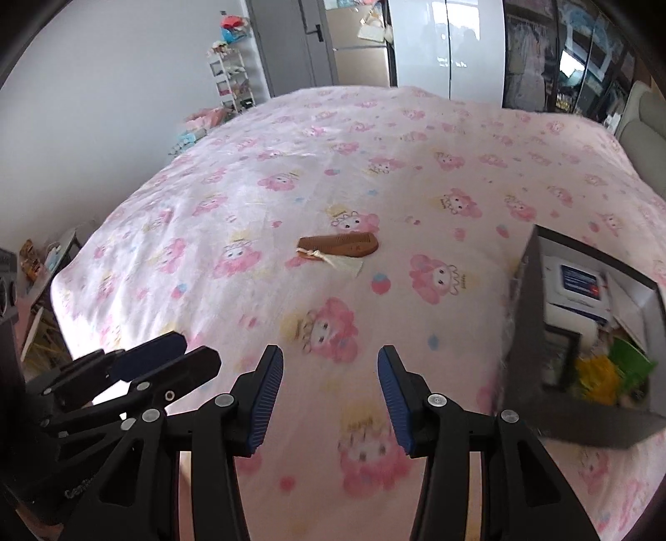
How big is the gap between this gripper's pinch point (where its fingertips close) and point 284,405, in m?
0.163

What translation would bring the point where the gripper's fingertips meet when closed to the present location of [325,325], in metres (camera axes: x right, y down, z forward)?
(-0.006, 0.014, 0.186)

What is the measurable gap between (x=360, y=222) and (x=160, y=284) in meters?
0.364

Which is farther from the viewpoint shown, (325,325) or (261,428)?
(325,325)

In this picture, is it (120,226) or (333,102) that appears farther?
(333,102)

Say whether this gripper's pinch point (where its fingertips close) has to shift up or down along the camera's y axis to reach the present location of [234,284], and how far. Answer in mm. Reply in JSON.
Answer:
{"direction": "up", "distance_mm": 38}

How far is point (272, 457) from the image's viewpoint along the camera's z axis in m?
0.215

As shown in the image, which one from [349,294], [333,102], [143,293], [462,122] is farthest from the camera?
[333,102]

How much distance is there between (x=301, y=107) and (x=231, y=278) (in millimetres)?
921

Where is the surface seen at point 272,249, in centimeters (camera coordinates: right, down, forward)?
(-8.9, -5.5, 39.5)

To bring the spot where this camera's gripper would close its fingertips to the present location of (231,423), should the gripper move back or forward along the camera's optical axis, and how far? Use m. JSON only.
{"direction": "back", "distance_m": 0.061}

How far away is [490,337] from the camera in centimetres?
27.0

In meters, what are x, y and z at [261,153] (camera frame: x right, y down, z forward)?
(-0.194, -0.376, 0.646)

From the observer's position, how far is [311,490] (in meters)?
0.193

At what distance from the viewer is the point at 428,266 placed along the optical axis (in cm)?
35.1

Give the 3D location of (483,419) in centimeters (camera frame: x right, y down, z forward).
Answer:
(5.2, 4.5, 6.6)

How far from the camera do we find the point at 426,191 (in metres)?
0.453

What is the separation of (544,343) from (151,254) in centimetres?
63.4

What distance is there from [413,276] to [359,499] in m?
0.285

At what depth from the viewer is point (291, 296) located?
1.129 feet

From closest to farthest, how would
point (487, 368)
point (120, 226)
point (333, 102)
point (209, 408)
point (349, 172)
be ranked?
point (209, 408)
point (487, 368)
point (349, 172)
point (120, 226)
point (333, 102)

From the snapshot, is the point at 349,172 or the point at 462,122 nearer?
the point at 349,172

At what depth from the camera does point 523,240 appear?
0.359 metres

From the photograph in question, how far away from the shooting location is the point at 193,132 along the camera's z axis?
165.3 centimetres

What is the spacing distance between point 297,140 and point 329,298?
0.584 meters

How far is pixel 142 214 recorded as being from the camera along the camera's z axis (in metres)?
0.586

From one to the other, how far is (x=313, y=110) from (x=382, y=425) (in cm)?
105.8
